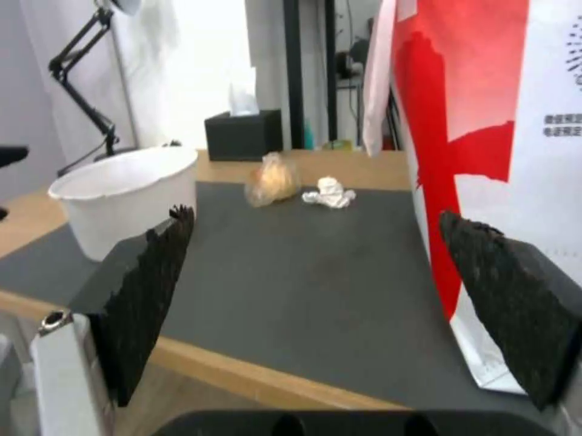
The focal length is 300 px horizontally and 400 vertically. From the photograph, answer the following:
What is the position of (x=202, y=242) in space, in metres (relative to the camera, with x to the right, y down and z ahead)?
(-0.149, 0.036, 0.492)

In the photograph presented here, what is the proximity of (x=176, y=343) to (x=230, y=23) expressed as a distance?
2.634 feet

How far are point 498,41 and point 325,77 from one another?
134.3cm

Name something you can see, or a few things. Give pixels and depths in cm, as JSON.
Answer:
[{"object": "takeout bag", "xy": [498, 122], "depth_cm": 20.6}, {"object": "bowl", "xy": [127, 194], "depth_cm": 41.7}]

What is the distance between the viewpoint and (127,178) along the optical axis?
1.959 ft

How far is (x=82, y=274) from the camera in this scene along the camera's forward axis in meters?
0.45

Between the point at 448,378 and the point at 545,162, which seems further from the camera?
the point at 448,378

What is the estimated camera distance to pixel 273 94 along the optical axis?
1.06 metres

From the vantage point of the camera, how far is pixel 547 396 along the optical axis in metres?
0.07

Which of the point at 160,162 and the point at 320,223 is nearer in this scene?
the point at 320,223

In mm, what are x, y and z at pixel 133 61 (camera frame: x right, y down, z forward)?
(-586, -420, 1082)

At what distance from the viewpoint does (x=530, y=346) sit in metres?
0.08

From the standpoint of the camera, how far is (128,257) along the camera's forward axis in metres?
0.09

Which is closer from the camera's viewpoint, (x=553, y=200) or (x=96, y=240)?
(x=553, y=200)

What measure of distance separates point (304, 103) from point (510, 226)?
3.341 ft

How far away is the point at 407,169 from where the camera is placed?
68.1 centimetres

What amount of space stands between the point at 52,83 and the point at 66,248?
0.97 m

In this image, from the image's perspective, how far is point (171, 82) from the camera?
1044 millimetres
